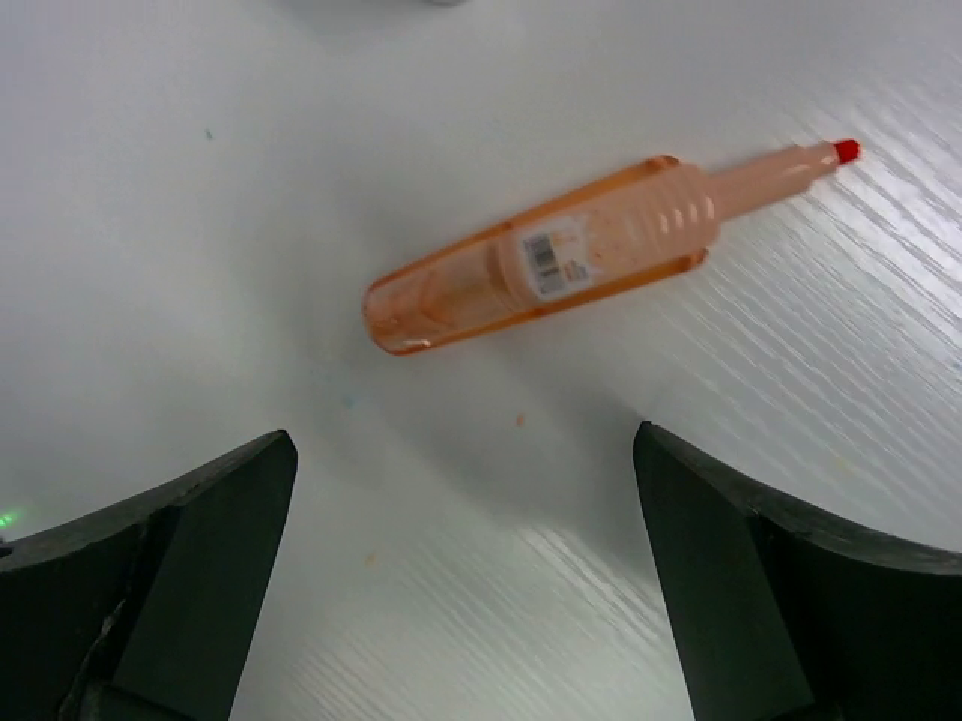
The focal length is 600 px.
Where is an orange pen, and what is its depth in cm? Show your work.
Location: (639, 226)
Edges: (368, 330), (857, 142)
Size in the image = √((857 − 368)² + (330 − 142)²) = 524 px
Actual size ≈ 12.3 cm
Depth = focal length × actual size / size in the image = 600 × 12.3 / 524 = 14.1 cm
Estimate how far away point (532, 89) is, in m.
0.142
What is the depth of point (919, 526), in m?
0.140
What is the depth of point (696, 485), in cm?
10.6
